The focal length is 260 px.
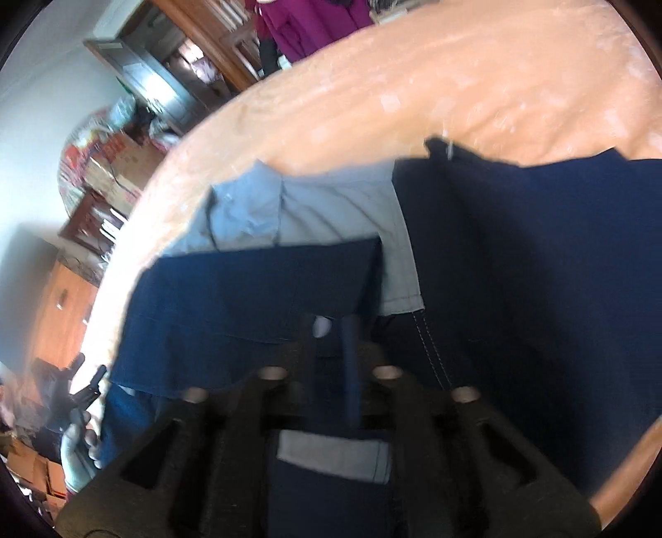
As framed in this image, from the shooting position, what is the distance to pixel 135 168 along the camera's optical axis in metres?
1.257

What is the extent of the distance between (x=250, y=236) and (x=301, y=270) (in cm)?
9.9

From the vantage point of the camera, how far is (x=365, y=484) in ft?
0.359

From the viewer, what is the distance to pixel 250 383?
7.6cm

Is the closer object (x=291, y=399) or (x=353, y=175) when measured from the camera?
(x=291, y=399)

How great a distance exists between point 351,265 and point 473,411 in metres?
0.132

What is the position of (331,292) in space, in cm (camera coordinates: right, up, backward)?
(0.0, -1.6, -17.9)

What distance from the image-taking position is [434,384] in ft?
0.395

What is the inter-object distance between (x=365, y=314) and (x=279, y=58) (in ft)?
5.345

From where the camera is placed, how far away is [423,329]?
0.460 feet

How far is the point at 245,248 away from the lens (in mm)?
262

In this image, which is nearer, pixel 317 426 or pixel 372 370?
pixel 372 370

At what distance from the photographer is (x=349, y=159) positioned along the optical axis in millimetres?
258

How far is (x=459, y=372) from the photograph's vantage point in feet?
0.382

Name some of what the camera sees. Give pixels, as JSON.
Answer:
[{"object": "garment", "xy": [517, 248]}]

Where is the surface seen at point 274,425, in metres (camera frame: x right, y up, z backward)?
(-0.018, -0.050, -0.070)

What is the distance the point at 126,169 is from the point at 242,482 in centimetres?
189.5

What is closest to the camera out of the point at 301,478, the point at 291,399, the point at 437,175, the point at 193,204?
the point at 291,399
